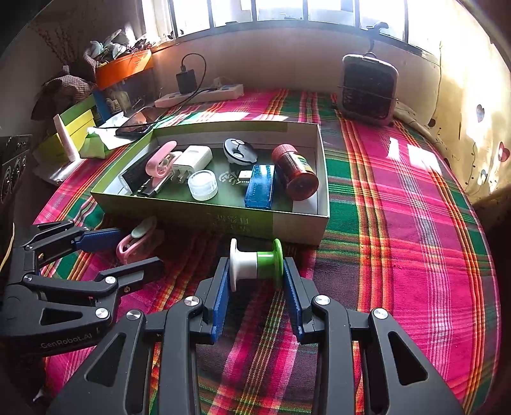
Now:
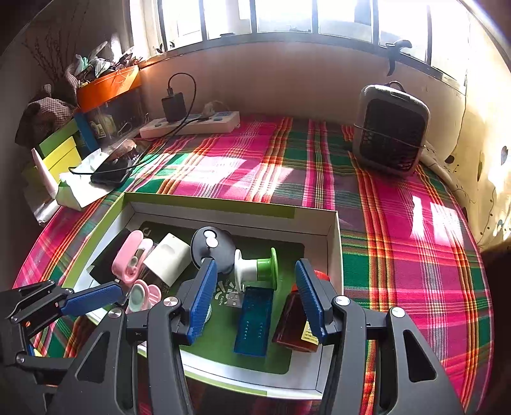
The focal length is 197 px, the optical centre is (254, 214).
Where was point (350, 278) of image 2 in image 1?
[334, 172]
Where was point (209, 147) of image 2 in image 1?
[219, 107]
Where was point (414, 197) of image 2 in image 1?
[391, 138]
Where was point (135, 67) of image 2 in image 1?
[148, 51]
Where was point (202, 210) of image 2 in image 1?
[218, 133]
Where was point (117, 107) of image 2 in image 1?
[132, 84]
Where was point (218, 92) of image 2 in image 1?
[224, 70]
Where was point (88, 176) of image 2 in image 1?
[114, 129]
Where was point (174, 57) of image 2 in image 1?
[184, 42]
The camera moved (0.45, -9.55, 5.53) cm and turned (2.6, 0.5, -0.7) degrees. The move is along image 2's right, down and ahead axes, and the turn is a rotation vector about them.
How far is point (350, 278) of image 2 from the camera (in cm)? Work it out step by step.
Match in image 1: (334, 172)
Lens distortion: too large to triangulate
Estimated depth ≈ 15.5 cm
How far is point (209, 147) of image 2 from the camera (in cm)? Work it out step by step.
Match in image 1: (219, 107)
Lens distortion: too large to triangulate
Estimated depth ≈ 34.1 cm
